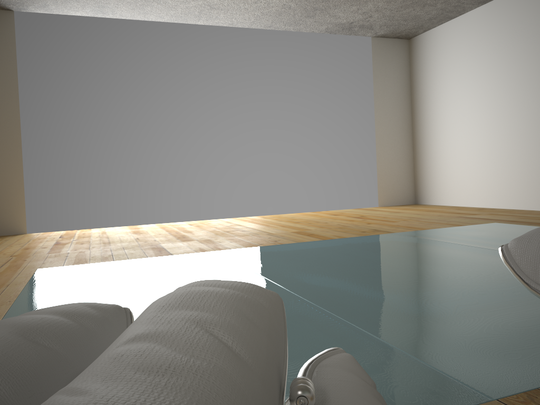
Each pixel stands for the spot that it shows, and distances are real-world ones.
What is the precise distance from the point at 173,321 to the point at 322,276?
2.00m

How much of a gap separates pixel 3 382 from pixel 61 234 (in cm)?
504

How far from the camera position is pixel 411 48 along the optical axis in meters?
6.90

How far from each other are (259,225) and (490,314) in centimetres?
345

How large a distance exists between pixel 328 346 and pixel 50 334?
1055 mm

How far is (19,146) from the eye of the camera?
5.14 meters

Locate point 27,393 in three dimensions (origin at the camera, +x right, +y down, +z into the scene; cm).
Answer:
(-17, 14, 32)

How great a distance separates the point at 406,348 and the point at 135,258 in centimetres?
219

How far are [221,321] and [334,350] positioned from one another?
222 mm

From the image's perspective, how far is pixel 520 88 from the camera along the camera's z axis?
5202 mm

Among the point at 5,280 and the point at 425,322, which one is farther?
the point at 5,280

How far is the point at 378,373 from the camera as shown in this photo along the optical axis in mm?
1132

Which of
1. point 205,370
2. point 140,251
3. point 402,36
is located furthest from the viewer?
point 402,36

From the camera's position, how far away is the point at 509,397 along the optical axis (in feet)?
3.22

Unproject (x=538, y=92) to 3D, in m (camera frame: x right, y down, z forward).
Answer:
(2.87, -1.03, 4.99)

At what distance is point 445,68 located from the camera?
6265 millimetres

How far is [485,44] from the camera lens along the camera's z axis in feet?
18.5

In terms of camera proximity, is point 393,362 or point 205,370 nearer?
point 205,370

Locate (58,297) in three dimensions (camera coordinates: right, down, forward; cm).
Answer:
(-94, 48, 207)

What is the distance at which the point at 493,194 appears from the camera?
5.63 meters

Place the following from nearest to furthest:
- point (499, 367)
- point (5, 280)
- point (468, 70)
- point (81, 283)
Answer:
point (499, 367) → point (81, 283) → point (5, 280) → point (468, 70)

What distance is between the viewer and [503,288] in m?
1.87

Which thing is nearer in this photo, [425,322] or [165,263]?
[425,322]
